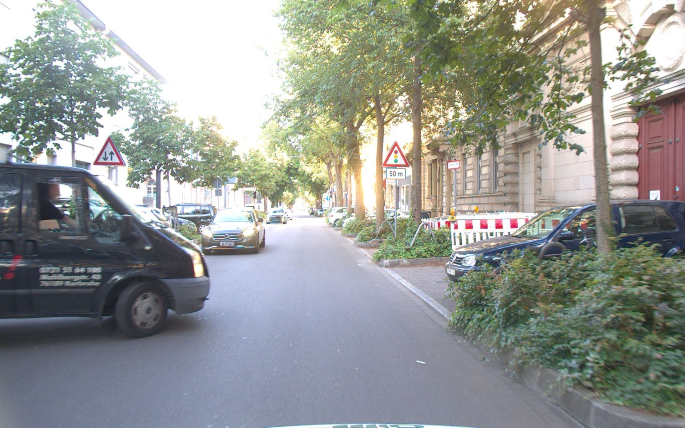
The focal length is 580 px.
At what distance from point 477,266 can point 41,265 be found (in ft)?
18.9

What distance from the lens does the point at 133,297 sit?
265 inches

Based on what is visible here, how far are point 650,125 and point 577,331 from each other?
39.4 ft

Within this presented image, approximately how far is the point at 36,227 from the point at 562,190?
54.3 ft

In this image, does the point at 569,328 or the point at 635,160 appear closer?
the point at 569,328

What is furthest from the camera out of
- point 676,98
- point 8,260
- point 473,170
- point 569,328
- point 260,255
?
point 473,170

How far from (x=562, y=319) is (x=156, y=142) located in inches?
920

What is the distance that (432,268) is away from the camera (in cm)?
1435

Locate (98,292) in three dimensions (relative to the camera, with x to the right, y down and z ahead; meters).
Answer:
(-2.87, 0.90, 6.62)

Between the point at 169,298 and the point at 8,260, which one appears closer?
the point at 8,260

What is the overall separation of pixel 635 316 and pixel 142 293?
17.2ft

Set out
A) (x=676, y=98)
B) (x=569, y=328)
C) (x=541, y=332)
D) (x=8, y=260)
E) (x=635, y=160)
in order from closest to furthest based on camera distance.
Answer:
(x=569, y=328), (x=541, y=332), (x=8, y=260), (x=676, y=98), (x=635, y=160)

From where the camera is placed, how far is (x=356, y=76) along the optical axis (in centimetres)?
1388

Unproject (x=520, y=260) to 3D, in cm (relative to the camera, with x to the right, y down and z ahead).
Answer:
(217, 60, 727)

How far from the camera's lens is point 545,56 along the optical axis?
7.34 metres

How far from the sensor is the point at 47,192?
7495mm

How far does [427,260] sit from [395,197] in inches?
1575

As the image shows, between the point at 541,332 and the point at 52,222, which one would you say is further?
the point at 52,222

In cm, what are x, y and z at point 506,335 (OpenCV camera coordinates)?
(164, 123, 595)

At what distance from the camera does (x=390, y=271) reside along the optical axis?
45.9ft

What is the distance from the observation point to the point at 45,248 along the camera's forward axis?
6408 millimetres

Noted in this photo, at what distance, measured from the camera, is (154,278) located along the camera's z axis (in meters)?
7.23

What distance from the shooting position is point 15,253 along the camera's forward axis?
20.8ft
